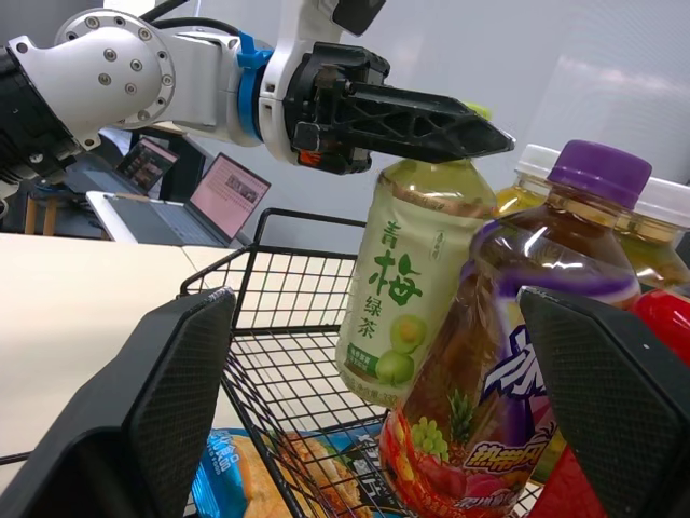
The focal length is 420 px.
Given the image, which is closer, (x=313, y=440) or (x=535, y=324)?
(x=535, y=324)

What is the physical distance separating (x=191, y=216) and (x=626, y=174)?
3.733 feet

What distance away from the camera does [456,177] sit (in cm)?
17.9

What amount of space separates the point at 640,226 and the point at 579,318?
0.13m

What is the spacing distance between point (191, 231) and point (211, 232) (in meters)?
0.05

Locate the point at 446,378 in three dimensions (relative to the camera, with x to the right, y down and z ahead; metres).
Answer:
(0.035, 0.041, 0.152)

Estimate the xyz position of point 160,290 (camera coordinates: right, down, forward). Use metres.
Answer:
(-0.226, 0.033, 0.501)

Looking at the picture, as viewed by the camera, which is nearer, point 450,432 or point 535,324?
point 535,324

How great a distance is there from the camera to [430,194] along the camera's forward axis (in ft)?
0.57

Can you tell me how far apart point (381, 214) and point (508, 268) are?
0.220ft

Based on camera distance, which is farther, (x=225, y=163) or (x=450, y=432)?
(x=225, y=163)

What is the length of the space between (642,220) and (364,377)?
138 mm

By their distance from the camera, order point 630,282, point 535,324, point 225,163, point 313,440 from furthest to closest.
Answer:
point 225,163 → point 313,440 → point 630,282 → point 535,324

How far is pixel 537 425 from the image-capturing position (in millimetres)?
138

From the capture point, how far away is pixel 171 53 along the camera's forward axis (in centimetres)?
22.3

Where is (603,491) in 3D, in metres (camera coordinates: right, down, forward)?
(0.044, 0.039, 0.072)

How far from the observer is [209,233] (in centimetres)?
105.9

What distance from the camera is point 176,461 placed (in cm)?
7.0

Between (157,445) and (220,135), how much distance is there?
0.705ft

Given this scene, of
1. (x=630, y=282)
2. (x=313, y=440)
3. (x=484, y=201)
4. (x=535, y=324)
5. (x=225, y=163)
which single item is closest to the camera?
(x=535, y=324)

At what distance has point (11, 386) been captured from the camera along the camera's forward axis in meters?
0.31

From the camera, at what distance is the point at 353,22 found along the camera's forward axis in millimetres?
232

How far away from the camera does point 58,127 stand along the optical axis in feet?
0.71
